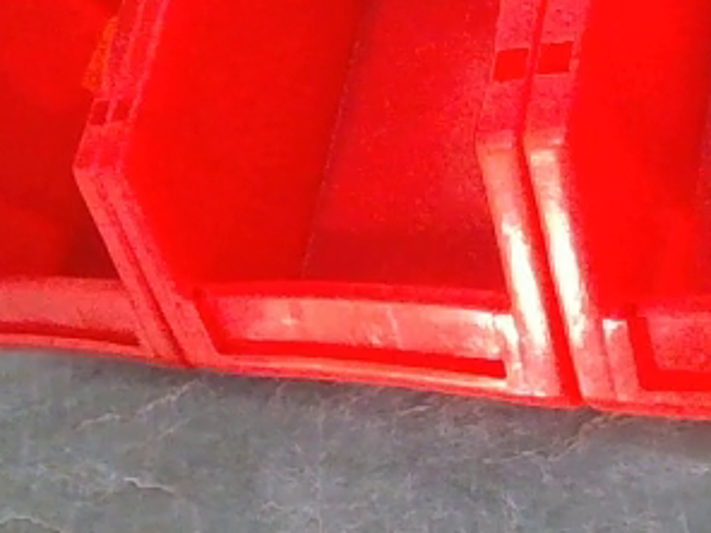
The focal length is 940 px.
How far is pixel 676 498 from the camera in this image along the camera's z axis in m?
0.214

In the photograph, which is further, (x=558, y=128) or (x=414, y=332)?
(x=414, y=332)

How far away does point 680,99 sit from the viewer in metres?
0.227

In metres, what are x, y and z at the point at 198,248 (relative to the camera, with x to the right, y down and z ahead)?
(-0.043, -0.005, 0.263)

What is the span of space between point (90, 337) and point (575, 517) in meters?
0.162

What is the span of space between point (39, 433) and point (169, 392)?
64mm

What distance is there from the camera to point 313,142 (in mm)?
304

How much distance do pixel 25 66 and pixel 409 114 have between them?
15.4cm

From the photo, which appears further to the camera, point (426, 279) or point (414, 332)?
point (426, 279)

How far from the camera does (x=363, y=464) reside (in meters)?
0.266

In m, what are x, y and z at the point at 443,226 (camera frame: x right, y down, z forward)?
(0.026, -0.011, 0.276)

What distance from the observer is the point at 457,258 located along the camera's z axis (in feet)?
0.884

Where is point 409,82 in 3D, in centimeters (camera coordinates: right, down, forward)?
(1.8, -5.8, 30.2)

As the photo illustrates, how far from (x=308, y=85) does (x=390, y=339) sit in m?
0.106

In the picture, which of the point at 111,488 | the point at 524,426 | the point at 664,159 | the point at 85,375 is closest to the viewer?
the point at 664,159

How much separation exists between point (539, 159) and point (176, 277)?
118mm

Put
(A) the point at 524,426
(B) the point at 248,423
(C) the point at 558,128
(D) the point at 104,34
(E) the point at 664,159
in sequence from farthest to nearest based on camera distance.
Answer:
(D) the point at 104,34
(B) the point at 248,423
(A) the point at 524,426
(E) the point at 664,159
(C) the point at 558,128

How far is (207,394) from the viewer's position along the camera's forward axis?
309 millimetres

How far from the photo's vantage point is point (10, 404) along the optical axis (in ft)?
1.195

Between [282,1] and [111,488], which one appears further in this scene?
[111,488]

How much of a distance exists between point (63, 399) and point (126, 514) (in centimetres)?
5.8

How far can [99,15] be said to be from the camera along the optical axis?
38.4 cm

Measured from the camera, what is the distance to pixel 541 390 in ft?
0.676
